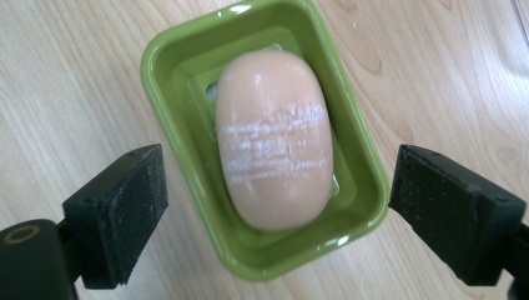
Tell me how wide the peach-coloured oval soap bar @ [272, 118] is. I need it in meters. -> It measures about 0.055 m.
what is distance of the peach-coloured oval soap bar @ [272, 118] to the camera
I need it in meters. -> It's 0.127 m away.
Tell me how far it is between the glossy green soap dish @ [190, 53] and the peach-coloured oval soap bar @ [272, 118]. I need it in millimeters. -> The distance is about 57 mm.
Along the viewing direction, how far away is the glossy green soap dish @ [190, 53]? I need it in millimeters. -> The depth is 141 mm.
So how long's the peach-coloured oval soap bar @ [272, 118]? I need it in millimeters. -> I'd put the peach-coloured oval soap bar @ [272, 118] at 89 mm.
